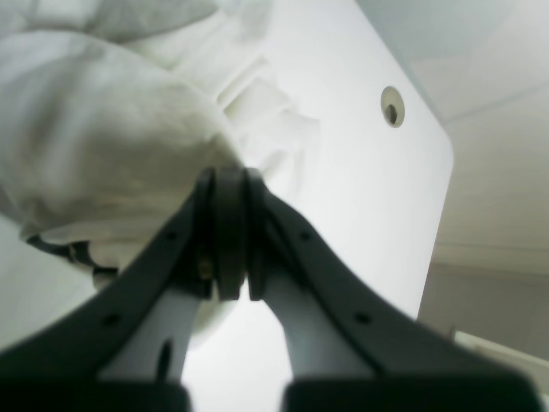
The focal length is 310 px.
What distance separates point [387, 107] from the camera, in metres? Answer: 0.557 m, roughly.
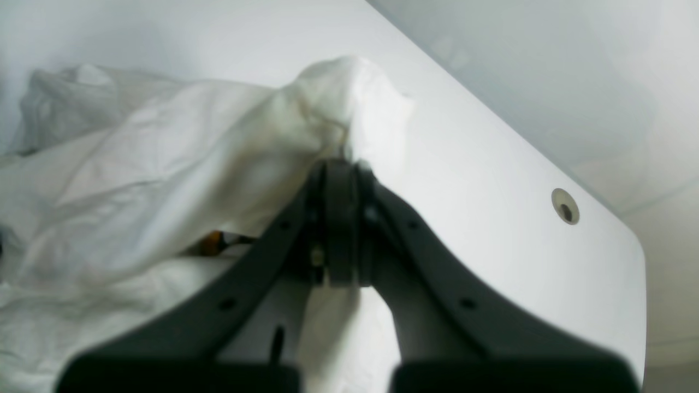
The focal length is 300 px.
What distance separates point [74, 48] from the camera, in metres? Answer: 0.284 m, roughly.
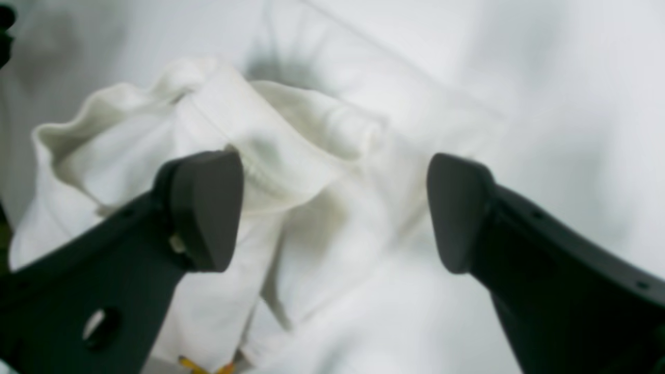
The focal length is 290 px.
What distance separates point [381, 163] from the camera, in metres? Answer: 0.184 m, roughly.
